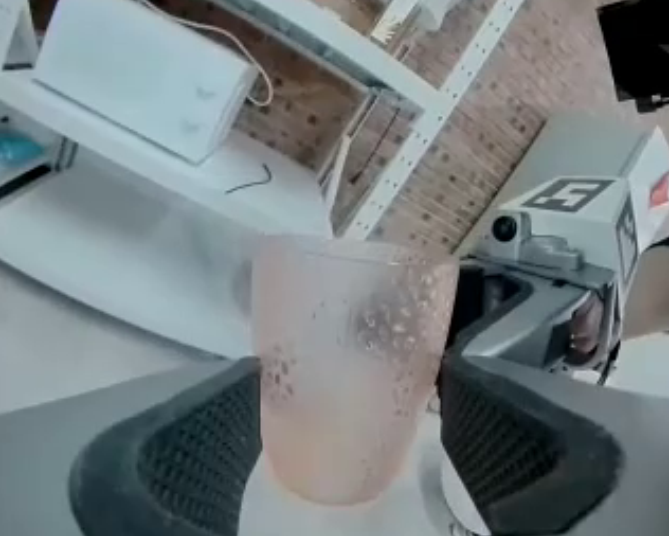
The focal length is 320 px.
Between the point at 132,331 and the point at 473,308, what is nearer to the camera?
the point at 473,308

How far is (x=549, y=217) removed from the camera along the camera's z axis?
7.06 inches

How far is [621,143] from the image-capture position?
2.909 feet

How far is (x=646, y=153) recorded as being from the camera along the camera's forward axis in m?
0.80

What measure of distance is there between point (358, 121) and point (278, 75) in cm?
36.0

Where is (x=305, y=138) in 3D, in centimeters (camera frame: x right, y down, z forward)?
(-11.9, -51.4, 120.8)

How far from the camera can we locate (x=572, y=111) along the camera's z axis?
1.24m

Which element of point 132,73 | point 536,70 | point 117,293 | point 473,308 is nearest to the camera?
point 473,308

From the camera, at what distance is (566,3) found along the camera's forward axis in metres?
0.94

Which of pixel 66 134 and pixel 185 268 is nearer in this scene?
pixel 66 134

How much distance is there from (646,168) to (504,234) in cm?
123.1

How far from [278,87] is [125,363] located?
41.98 inches

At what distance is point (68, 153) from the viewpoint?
3.442ft

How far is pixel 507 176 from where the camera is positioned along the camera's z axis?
1.39 meters

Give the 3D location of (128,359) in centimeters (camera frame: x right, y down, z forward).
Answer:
(-60.2, 28.6, 87.1)

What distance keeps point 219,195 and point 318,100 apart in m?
0.71

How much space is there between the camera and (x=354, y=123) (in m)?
1.14

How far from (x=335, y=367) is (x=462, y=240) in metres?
1.61

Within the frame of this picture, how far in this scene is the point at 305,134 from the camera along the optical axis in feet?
3.93

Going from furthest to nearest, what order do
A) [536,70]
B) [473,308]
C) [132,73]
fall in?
[536,70]
[132,73]
[473,308]

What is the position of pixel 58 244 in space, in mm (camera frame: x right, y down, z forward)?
(-791, -32, 770)

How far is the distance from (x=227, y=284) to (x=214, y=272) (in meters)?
0.07
